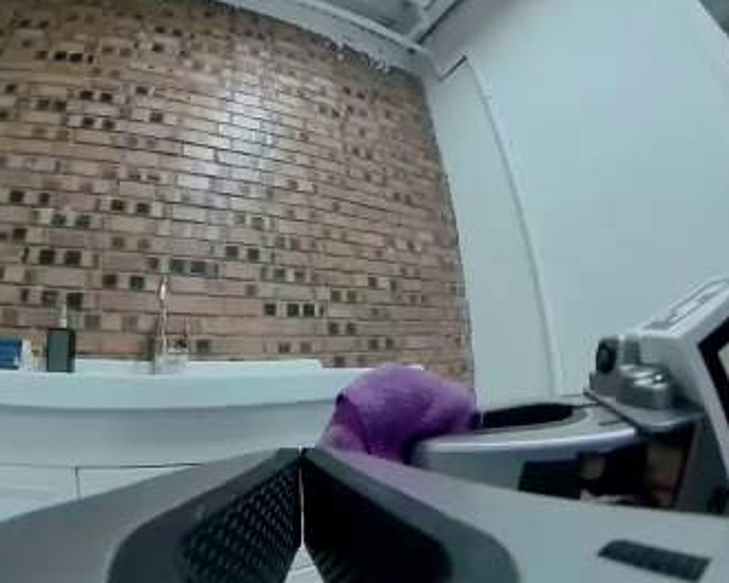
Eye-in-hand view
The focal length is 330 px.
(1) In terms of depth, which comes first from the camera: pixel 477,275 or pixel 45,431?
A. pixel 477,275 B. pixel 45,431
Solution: B
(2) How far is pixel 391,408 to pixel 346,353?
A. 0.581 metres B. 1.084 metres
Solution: B
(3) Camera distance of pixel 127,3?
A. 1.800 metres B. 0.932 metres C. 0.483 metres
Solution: B
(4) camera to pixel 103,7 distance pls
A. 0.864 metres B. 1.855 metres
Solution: A
